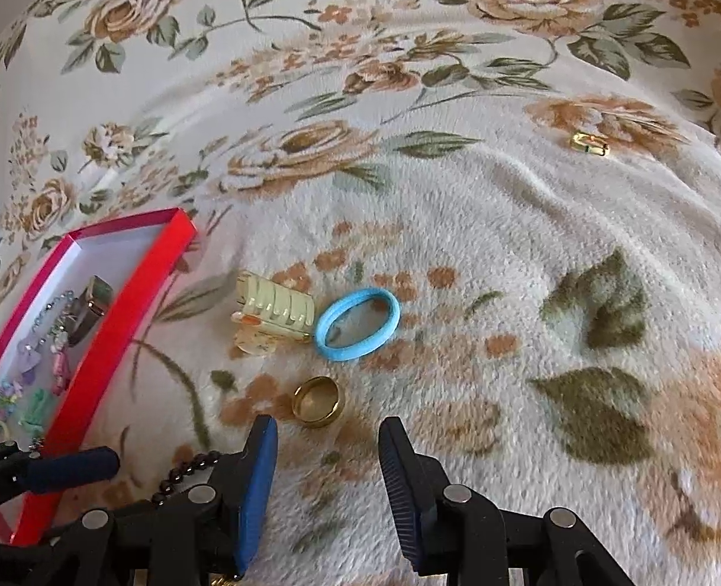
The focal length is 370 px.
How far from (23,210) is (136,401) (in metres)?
0.651

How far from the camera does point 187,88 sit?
1.443ft

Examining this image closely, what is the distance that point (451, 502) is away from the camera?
2.88 inches

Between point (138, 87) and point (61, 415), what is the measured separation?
505 mm

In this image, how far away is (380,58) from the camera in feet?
1.265

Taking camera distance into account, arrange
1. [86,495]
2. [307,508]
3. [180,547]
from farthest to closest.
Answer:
1. [86,495]
2. [307,508]
3. [180,547]

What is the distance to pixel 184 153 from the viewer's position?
40.1 centimetres

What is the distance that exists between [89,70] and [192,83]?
20.2cm

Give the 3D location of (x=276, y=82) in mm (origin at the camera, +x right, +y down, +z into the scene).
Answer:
(-103, -285, 422)

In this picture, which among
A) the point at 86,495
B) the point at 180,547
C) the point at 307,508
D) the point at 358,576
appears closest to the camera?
the point at 180,547

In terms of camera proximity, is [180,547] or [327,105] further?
[327,105]

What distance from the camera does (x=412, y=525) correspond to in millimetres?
70

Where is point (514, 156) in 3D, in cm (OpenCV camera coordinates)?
(10.4, -9.2, 21.7)

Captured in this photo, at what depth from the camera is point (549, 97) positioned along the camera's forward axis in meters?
0.267

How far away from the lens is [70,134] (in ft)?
1.428

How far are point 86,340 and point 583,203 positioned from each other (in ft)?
1.173

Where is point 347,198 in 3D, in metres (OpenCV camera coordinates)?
(-0.008, -0.062, 0.233)

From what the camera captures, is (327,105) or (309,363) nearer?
(309,363)

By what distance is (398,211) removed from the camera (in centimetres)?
21.1

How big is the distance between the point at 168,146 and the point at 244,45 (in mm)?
182

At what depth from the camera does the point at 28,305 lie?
278mm

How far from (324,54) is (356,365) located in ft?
1.467

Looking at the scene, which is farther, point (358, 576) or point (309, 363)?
point (309, 363)
